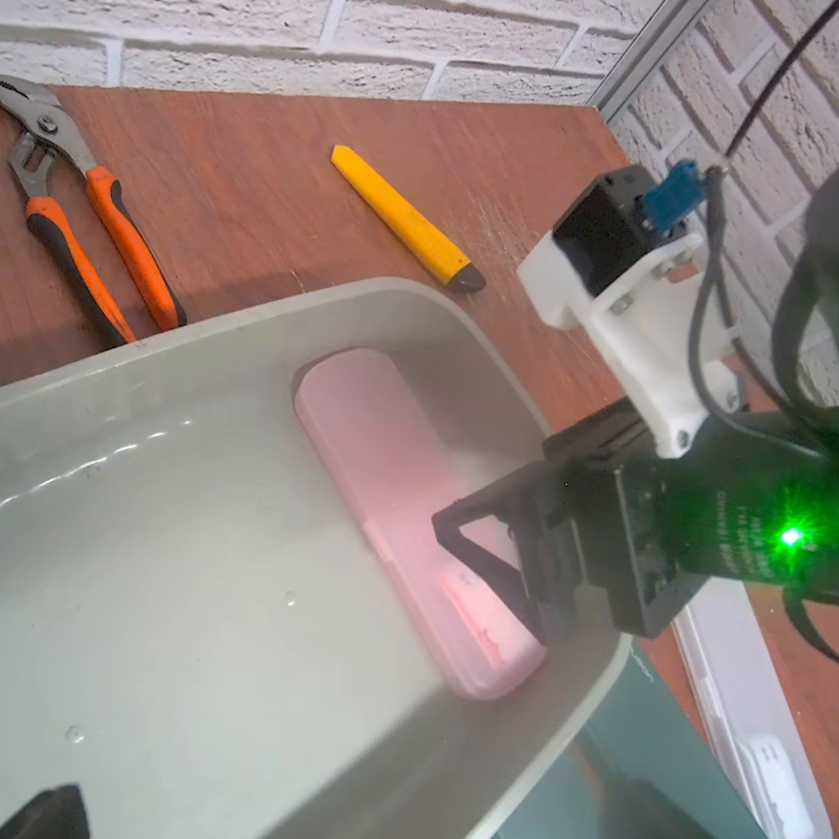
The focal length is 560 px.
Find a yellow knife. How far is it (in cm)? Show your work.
Position in the image: (405, 221)
Edges: (333, 150), (474, 291)
Span in the image = √((474 − 333)² + (291 − 150)²) = 199 px
Physical span ≈ 15.7 cm
Distance from the camera = focal length × physical span ÷ span in the image = 560 × 15.7 ÷ 199 = 44.2 cm
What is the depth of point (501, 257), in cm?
49.8
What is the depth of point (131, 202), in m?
0.365
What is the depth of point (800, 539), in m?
0.180
